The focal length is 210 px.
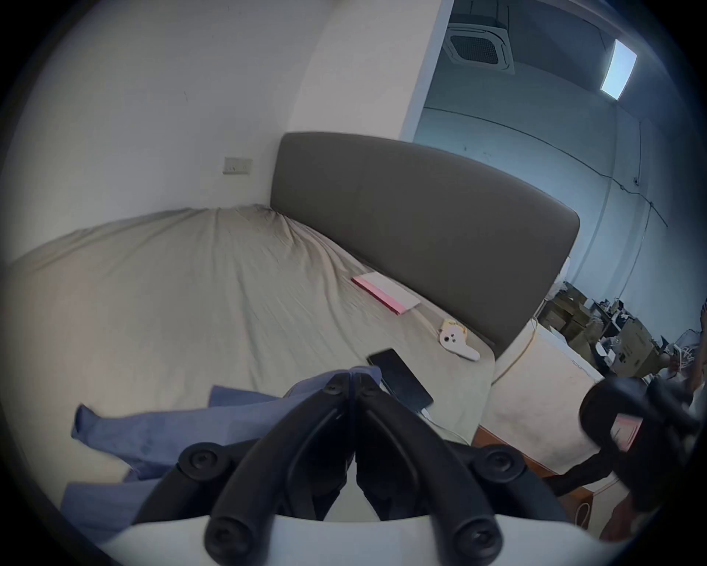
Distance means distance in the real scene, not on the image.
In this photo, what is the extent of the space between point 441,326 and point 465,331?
0.081 meters

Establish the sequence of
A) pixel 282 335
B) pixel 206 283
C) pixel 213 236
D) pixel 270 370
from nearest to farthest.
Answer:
1. pixel 270 370
2. pixel 282 335
3. pixel 206 283
4. pixel 213 236

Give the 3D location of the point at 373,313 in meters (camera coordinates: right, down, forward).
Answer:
(0.056, 0.083, 0.577)

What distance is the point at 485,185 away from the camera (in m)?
0.485

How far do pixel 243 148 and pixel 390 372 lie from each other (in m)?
1.321

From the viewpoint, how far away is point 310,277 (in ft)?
2.129

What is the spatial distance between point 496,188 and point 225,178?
4.269 feet

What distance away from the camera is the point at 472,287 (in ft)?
1.916

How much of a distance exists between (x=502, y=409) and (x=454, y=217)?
30.83 inches

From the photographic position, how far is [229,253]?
0.632 m

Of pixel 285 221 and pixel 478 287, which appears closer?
pixel 478 287

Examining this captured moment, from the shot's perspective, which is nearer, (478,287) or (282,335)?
(282,335)

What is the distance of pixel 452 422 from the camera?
330 millimetres

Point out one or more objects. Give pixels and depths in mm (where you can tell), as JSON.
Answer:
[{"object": "bed", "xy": [153, 306]}, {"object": "pink-edged booklet", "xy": [386, 292], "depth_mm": 682}, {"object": "small white controller", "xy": [457, 338], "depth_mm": 519}, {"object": "dark phone", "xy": [400, 379], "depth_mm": 402}, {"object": "grey padded headboard", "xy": [421, 215], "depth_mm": 639}]

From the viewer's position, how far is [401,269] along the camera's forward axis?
734 mm

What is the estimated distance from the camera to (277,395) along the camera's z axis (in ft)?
0.995

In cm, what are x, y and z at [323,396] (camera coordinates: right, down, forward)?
(-1.3, 4.8, 8.1)

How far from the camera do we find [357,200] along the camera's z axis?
2.577 ft
